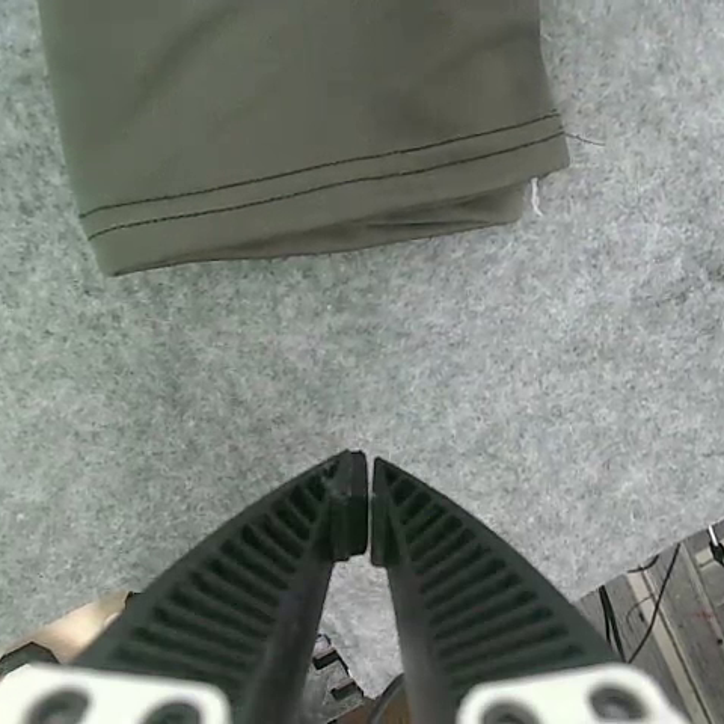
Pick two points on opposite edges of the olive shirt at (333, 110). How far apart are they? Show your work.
Real span: about 15.6 cm
Edges: (62, 139), (550, 88)
Span in the image = sqrt((550 - 62)^2 + (139 - 88)^2) = 491 px
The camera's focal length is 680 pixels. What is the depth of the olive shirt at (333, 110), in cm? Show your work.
Depth = focal length * real span / span in the image = 680 * 15.6 / 491 = 21.6 cm
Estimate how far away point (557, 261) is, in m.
0.26
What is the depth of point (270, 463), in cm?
26.0
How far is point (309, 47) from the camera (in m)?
0.21
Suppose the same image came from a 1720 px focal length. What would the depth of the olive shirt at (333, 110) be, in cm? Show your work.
Depth = focal length * real span / span in the image = 1720 * 15.6 / 491 = 54.6 cm
